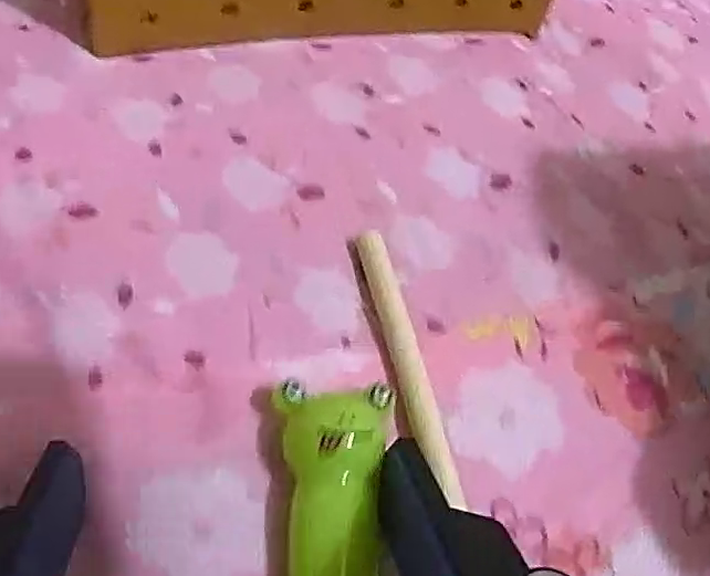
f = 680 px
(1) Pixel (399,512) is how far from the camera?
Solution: Its depth is about 0.102 metres.
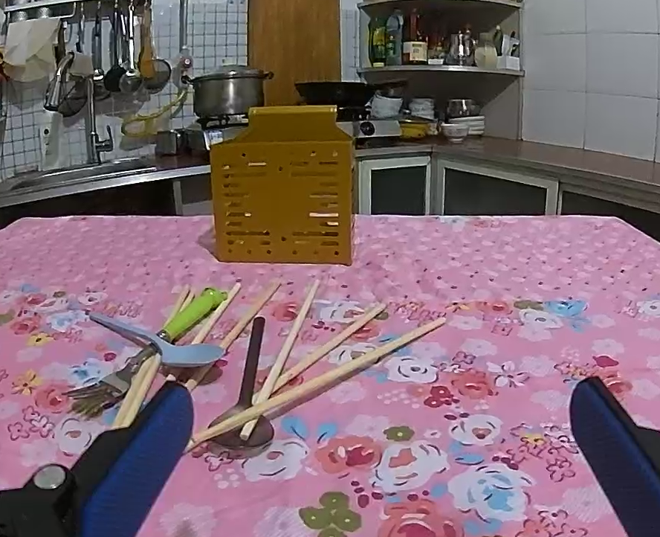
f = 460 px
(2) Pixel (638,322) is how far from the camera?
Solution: Its depth is about 0.325 metres.
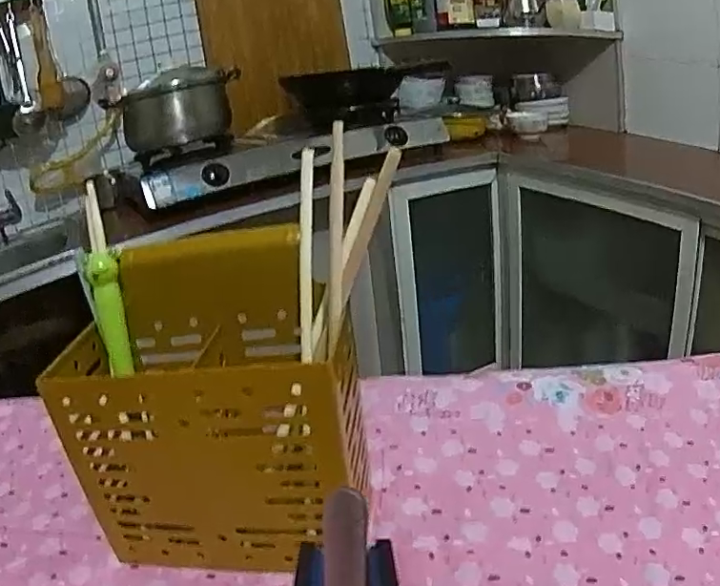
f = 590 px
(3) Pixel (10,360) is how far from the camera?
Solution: Its depth is about 1.029 metres.
